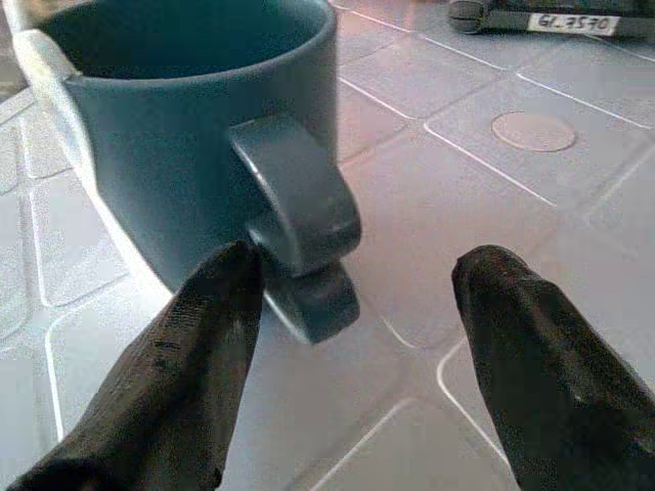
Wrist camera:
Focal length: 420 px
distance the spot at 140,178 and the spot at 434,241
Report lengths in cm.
Somewhere around 12.8 centimeters.
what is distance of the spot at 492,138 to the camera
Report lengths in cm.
Approximately 24.3 centimeters.
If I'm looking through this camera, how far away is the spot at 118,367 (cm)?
Estimated at 6.2 centimeters.
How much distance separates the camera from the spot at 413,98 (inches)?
Roughly 11.2 inches from the viewpoint.
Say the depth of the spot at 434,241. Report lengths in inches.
Depth: 7.2 inches.
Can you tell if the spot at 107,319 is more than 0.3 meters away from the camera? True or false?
false
